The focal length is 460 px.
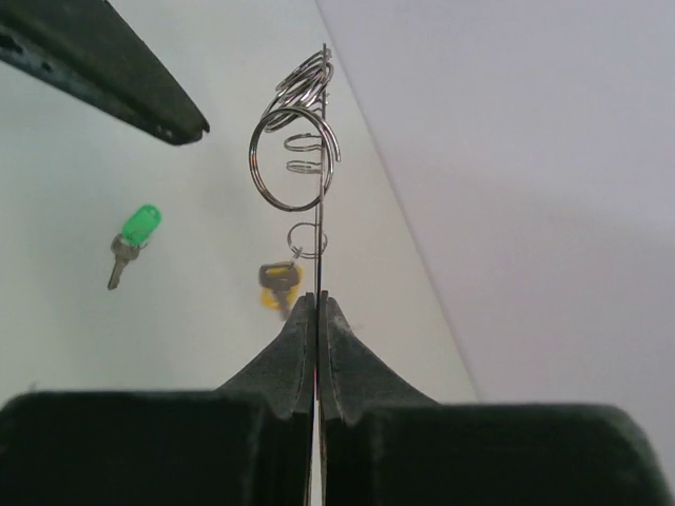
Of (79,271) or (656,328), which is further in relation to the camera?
(656,328)

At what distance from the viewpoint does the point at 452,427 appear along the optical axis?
1.26 inches

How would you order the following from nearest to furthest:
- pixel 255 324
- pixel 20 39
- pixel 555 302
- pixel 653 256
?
pixel 20 39 < pixel 255 324 < pixel 653 256 < pixel 555 302

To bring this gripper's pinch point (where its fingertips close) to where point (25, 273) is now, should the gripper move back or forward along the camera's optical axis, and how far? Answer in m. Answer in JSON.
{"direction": "forward", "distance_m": 0.190}

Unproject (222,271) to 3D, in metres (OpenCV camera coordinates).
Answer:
(-0.124, 0.020, 0.484)

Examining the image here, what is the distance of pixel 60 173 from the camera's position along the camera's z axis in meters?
0.380

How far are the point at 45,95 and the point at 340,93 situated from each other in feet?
1.580

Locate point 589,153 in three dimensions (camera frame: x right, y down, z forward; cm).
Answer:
(35.1, -13.9, 64.5)

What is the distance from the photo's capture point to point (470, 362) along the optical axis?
0.836 metres

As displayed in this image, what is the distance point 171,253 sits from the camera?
441 mm

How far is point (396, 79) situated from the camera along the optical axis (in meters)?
0.761

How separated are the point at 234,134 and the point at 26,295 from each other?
0.302 metres

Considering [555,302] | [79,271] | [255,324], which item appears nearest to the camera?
[79,271]

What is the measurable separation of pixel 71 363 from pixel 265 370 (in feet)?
1.094

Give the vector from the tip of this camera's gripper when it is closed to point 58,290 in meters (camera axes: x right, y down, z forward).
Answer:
(-0.216, 0.013, 0.205)

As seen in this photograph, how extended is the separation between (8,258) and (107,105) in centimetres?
33.2

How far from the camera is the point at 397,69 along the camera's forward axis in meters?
0.757

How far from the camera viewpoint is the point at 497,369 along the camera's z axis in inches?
32.01

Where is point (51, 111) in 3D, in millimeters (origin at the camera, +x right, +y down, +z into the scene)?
(-252, -125, 388)

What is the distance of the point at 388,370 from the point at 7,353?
0.342 m

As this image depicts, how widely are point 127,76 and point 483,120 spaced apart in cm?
70.1

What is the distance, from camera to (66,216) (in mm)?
374

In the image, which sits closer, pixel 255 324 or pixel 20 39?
pixel 20 39

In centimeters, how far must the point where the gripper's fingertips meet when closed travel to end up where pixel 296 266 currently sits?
42.9

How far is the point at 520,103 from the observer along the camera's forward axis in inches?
26.49

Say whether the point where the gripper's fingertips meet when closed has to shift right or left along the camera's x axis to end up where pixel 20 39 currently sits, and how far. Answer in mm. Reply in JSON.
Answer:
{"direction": "left", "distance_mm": 40}

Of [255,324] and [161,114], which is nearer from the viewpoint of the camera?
[161,114]
